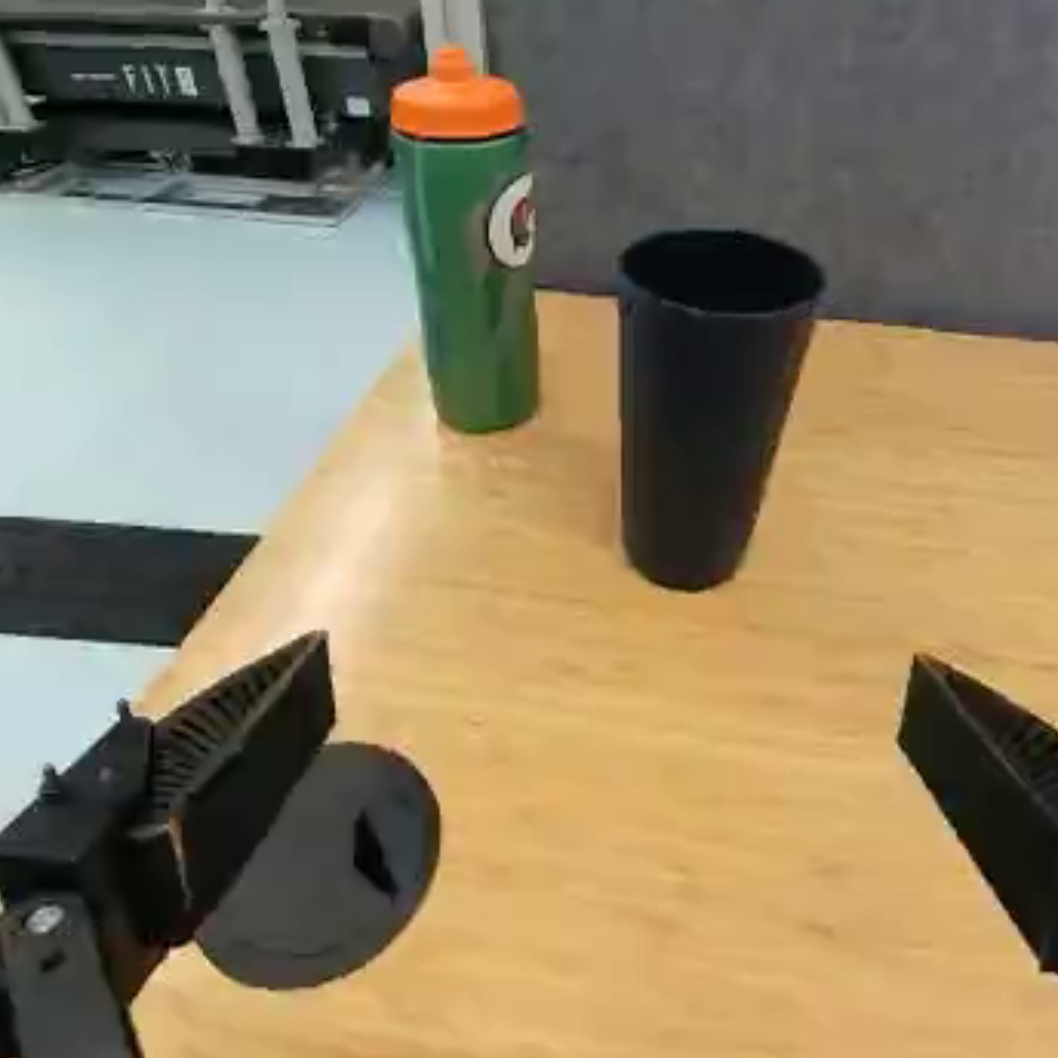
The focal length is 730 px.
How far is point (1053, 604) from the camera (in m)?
0.40
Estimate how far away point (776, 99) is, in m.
0.56
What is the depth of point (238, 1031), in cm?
25.0
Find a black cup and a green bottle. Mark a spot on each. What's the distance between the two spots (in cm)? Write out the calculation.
Black cup: pixel (715, 450), depth: about 33.1 cm
Green bottle: pixel (459, 121), depth: about 37.6 cm
Offset in the image plane: about 21.3 cm
Depth offset = 37.6 - 33.1 = 4.5 cm
Distance = sqrt(offset in the image plane^2 + depth offset^2) = sqrt(21.3^2 + 4.5^2) = 21.8 cm
